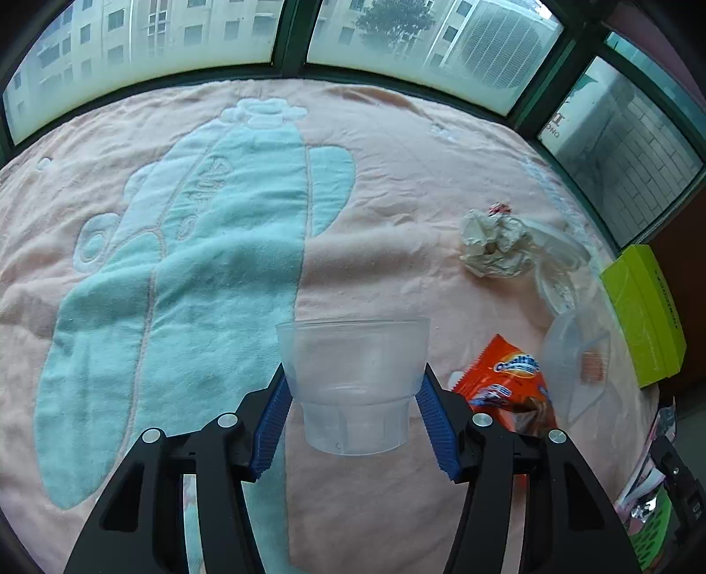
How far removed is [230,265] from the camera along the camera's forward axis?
14.5 centimetres

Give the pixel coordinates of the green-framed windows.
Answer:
(287, 39)

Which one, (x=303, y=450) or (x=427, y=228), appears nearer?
(x=303, y=450)

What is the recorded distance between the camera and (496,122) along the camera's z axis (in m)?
0.50

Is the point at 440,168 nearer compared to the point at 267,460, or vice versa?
the point at 267,460

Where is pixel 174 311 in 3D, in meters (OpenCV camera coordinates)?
(-0.098, 0.006, 0.127)

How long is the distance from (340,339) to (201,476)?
0.204ft

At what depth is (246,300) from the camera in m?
0.14

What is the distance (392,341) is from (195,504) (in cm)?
12.4

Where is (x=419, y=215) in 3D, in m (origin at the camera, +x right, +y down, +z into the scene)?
(0.056, -0.071, 0.215)

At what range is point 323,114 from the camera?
267 millimetres

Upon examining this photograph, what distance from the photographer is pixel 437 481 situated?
12.1 cm

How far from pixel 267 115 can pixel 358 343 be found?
285 mm

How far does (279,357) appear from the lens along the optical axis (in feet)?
0.44

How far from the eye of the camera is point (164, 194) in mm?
162

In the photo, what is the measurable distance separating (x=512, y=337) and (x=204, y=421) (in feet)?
0.69

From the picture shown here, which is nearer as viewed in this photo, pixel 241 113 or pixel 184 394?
pixel 184 394

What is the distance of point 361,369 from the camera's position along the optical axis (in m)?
0.09
